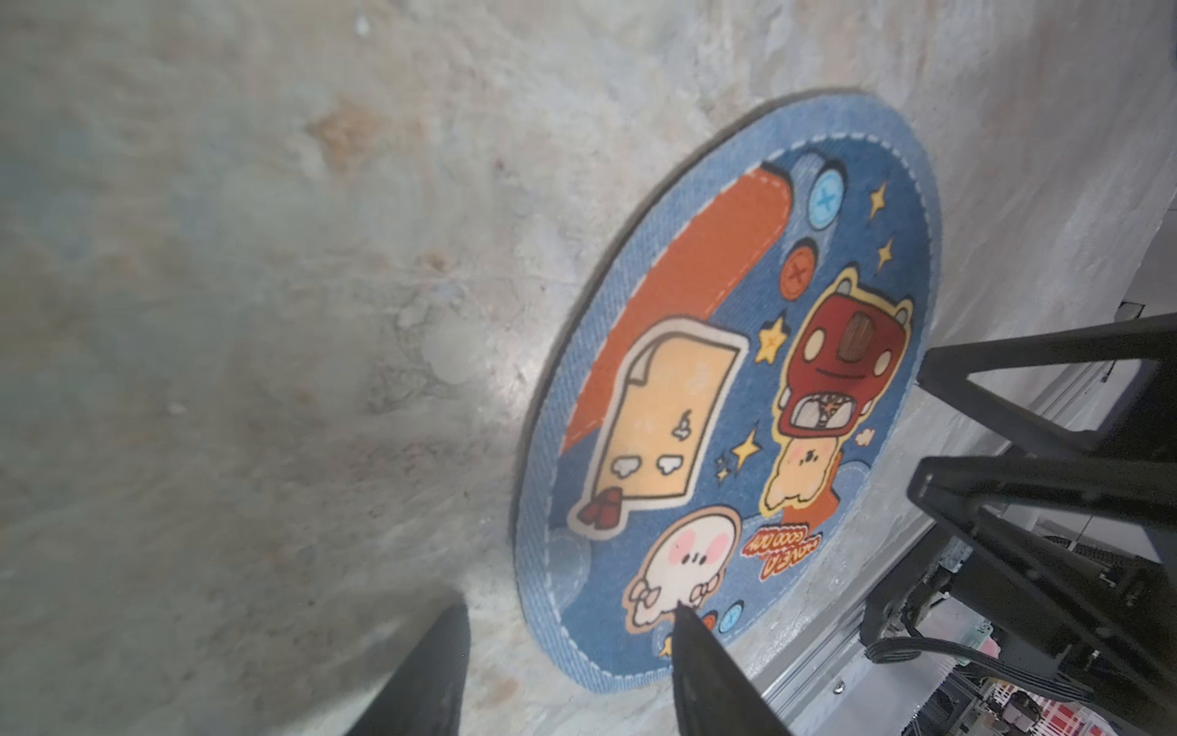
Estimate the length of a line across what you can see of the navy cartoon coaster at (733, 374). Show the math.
Actual span ≈ 17.0 cm
Opposite edges: (573, 678), (882, 105)
Span in pixels = sqrt((882 - 573)^2 + (678 - 105)^2) = 651 px
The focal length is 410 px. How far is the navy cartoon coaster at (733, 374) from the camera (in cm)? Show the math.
Depth = focal length * actual span / span in pixels = 410 * 17.0 / 651 = 10.7 cm
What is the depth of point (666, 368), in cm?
9.8
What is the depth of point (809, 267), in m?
0.11
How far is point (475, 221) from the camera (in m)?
0.06
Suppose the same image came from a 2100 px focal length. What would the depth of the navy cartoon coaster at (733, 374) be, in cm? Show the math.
Depth = focal length * actual span / span in pixels = 2100 * 17.0 / 651 = 54.8 cm
